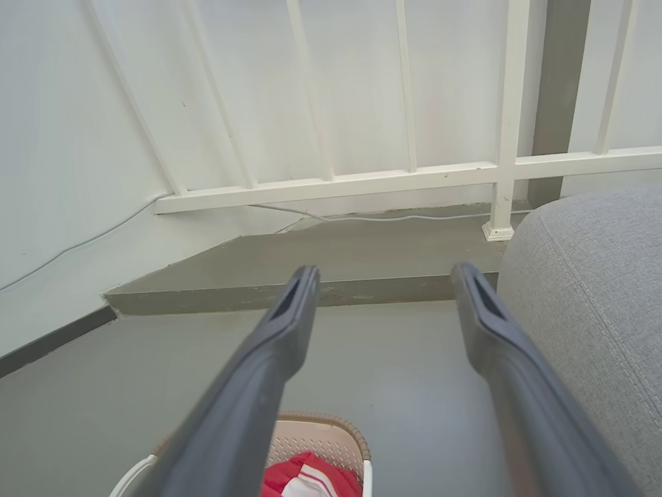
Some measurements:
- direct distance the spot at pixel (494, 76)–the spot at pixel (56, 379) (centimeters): 128.5
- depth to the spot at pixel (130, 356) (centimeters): 83.7
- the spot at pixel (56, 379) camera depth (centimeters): 82.4
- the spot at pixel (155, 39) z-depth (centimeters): 79.4
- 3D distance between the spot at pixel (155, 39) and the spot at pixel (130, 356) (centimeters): 73.1
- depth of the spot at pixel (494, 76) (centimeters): 81.7
